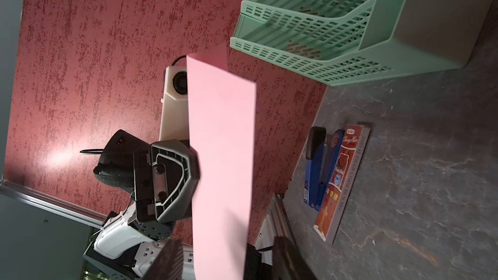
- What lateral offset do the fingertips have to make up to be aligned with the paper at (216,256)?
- 0.005 meters left
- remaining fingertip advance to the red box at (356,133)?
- 0.271 meters
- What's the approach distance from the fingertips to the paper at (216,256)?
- 0.020 meters
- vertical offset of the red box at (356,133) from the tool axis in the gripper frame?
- 0.093 meters down
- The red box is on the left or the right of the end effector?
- right
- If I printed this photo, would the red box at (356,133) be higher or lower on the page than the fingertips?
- higher
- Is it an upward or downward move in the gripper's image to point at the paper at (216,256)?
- down
